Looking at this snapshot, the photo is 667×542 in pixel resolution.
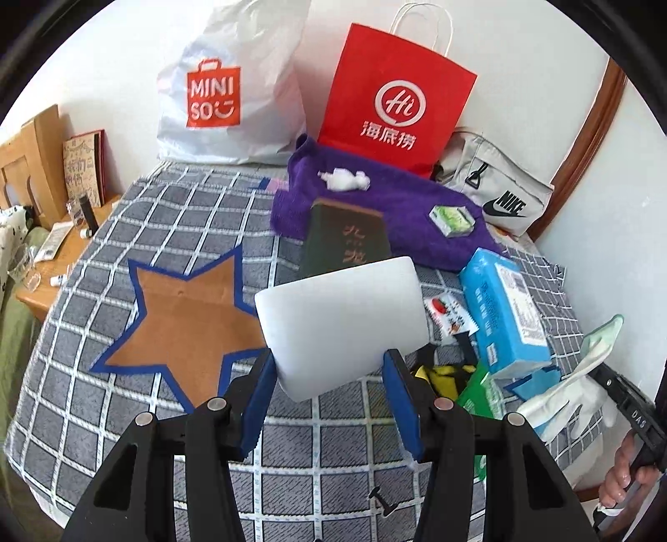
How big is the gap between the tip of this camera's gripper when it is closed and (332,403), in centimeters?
8.1

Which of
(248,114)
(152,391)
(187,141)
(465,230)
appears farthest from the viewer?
(465,230)

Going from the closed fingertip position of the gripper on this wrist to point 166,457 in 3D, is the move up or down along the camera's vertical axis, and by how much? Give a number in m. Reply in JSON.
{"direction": "down", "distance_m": 0.018}

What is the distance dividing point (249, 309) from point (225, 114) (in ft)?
0.86

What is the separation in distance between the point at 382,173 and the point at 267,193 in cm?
21.1

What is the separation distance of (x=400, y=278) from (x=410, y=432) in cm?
7.2

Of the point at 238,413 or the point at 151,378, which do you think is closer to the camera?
the point at 238,413

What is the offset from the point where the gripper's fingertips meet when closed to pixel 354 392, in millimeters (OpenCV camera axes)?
(21, 50, 69)

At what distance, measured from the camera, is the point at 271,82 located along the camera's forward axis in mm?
236

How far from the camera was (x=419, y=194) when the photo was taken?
1.404ft

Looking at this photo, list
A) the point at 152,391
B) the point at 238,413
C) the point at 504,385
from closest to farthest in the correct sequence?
the point at 238,413 → the point at 152,391 → the point at 504,385

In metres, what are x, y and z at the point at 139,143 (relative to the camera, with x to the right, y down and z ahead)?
(-0.462, -0.355, 0.417)

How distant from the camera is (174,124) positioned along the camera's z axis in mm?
272

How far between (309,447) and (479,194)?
0.53 meters

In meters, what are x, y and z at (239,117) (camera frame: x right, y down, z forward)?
(-0.121, -0.229, 0.270)

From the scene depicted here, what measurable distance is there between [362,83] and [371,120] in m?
0.07

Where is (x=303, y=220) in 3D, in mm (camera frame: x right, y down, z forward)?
(-28, -74, 267)

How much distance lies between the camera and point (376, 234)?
9.20 inches

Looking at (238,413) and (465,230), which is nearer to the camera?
(238,413)

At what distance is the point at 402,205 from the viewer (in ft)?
1.30

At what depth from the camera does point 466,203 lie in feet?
1.40

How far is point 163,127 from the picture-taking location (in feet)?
0.92

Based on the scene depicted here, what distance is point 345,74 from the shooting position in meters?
0.29

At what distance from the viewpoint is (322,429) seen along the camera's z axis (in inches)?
6.82

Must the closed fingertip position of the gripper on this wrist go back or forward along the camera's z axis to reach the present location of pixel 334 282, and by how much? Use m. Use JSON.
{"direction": "back", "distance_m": 0.020}

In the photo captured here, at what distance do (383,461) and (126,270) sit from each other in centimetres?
29.7

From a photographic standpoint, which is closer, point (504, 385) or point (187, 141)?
point (504, 385)
